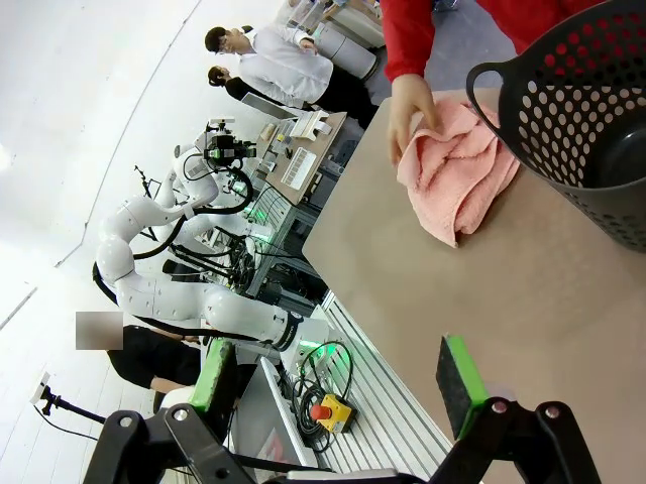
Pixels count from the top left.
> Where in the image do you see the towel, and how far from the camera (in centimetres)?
(x=459, y=176), 59.6 centimetres
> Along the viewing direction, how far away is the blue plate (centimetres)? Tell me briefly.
The camera can't see the blue plate from here.
